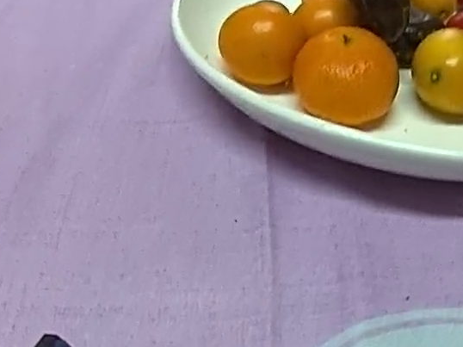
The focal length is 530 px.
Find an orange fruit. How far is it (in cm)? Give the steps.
Location: (345, 77)
Edge pixels: (295, 64), (398, 85)
Span in pixels = √((398 − 295)² + (85 − 64)²) = 105 px
Real span ≈ 4.3 cm
Distance = focal length × real span ÷ span in pixels = 530 × 4.3 ÷ 105 = 21.7 cm
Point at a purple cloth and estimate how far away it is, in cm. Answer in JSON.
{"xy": [1, 163], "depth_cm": 21.3}
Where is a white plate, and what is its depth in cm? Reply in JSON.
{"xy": [422, 155], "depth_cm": 17.0}
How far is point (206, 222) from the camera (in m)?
0.192
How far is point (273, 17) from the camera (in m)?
0.222
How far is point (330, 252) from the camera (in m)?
0.183
